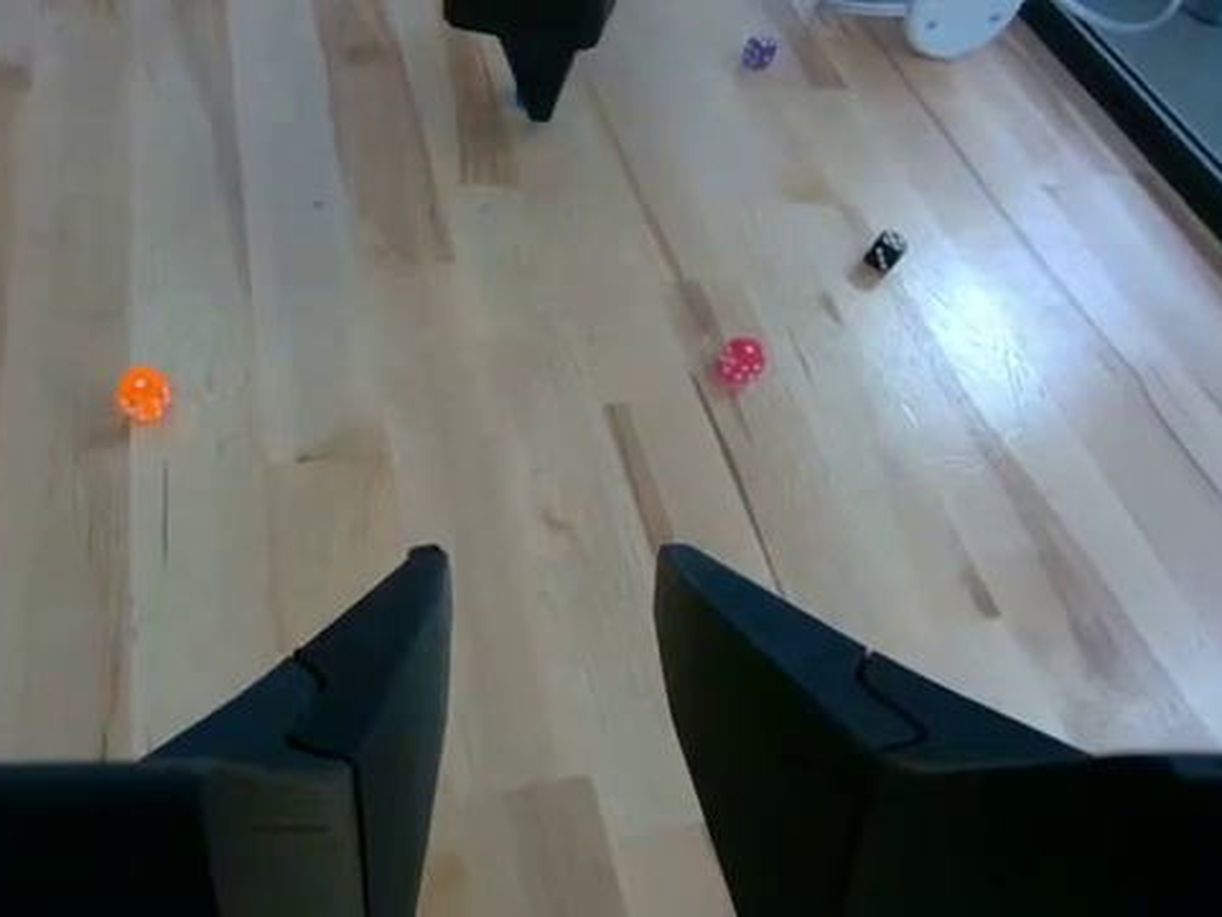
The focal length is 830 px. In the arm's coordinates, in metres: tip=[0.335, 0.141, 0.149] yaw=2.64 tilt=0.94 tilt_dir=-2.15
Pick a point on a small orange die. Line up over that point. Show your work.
Small orange die: at (143, 390)
Where the gripper would land: (473, 814)
Error right in the picture ≈ -0.119 m
Error up in the picture ≈ 0.131 m
Picture right, in the arm's axes = (cos(yaw), sin(yaw)) = (cos(2.64), sin(2.64)) = (-0.877, 0.481)
Picture up, in the arm's axes = (-sin(yaw), cos(yaw)) = (-0.481, -0.877)
Move = error right · picture right + error up · picture up = -0.119 · (-0.877, 0.481) + 0.131 · (-0.481, -0.877) = (0.041, -0.172) m
Goal = tip + move = (0.335, 0.141) + (0.041, -0.172) = (0.376, -0.031) m
Distance to move = √(0.041² + (-0.172)²) = 0.177 m
Already lined up (within 0.02 m)? 0.177 ≥ 0.02, so no
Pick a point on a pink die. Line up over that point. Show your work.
Pink die: at (742, 360)
Where the gripper would land: (473, 814)
Error right in the picture ≈ 0.109 m
Error up in the picture ≈ 0.175 m
Picture right, in the arm's axes = (cos(yaw), sin(yaw)) = (cos(2.64), sin(2.64)) = (-0.877, 0.481)
Picture up, in the arm's axes = (-sin(yaw), cos(yaw)) = (-0.481, -0.877)
Move = error right · picture right + error up · picture up = 0.109 · (-0.877, 0.481) + 0.175 · (-0.481, -0.877) = (-0.180, -0.101) m
Goal = tip + move = (0.335, 0.141) + (-0.180, -0.101) = (0.155, 0.040) m
Distance to move = √((-0.180)² + (-0.101)²) = 0.206 m
Already lined up (within 0.02 m)? 0.206 ≥ 0.02, so no
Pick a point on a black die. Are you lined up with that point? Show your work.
Black die: at (884, 255)
Where the gripper would land: (473, 814)
Error right in the picture ≈ 0.197 m
Error up in the picture ≈ 0.254 m
Picture right, in the arm's axes = (cos(yaw), sin(yaw)) = (cos(2.64), sin(2.64)) = (-0.877, 0.481)
Picture up, in the arm's axes = (-sin(yaw), cos(yaw)) = (-0.481, -0.877)
Move = error right · picture right + error up · picture up = 0.197 · (-0.877, 0.481) + 0.254 · (-0.481, -0.877) = (-0.295, -0.128) m
Goal = tip + move = (0.335, 0.141) + (-0.295, -0.128) = (0.040, 0.013) m
Distance to move = √((-0.295)² + (-0.128)²) = 0.322 m
Lined up (within 0.02 m)? 0.322 ≥ 0.02, so no
